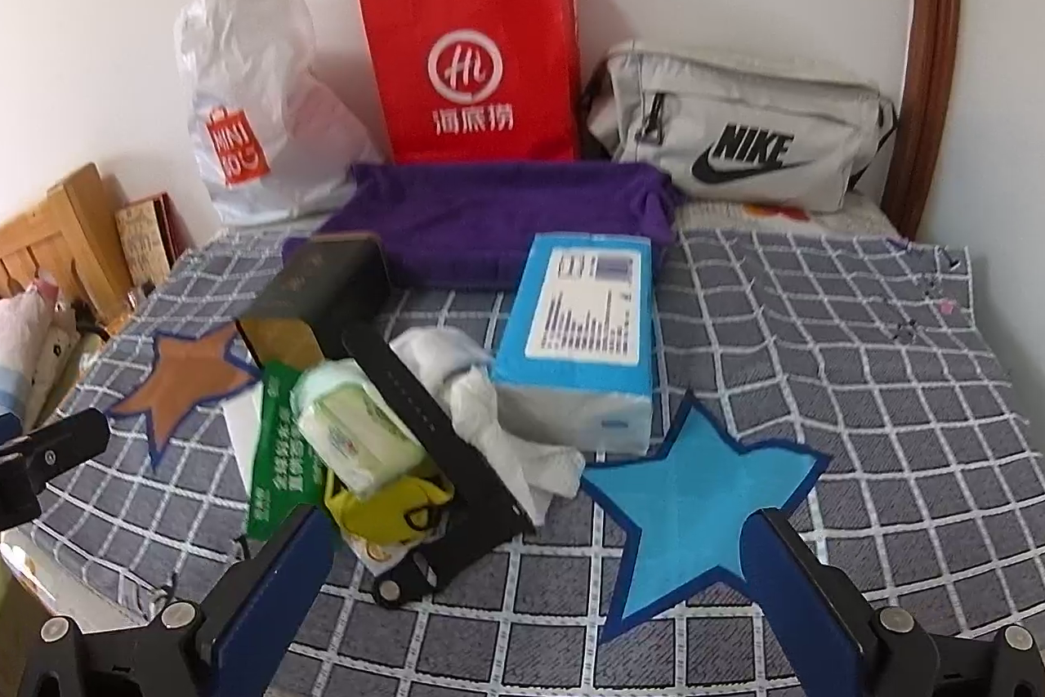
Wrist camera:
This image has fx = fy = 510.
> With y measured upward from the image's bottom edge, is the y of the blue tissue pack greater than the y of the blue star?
yes
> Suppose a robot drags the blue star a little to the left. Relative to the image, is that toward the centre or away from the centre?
toward the centre
